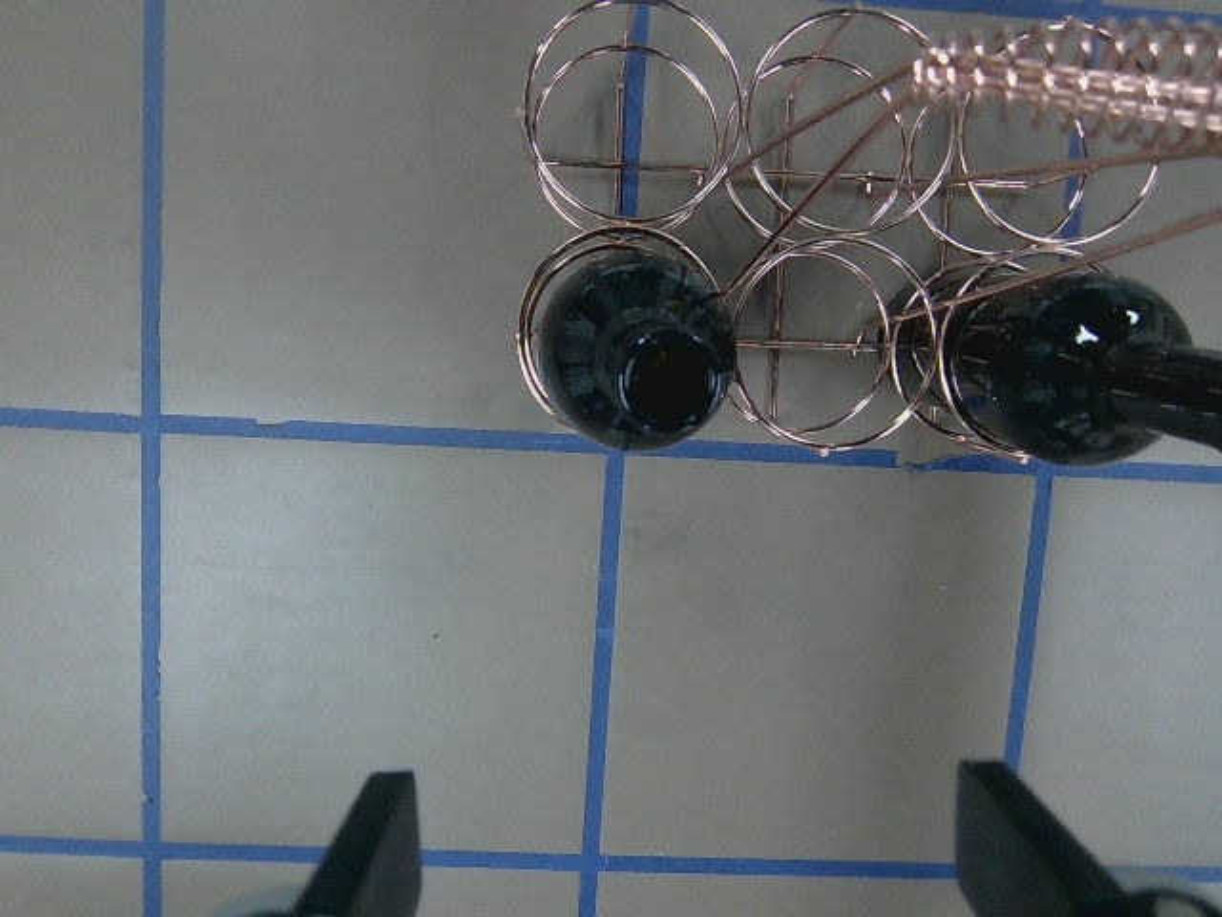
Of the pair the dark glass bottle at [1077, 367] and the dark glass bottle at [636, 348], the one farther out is the dark glass bottle at [1077, 367].
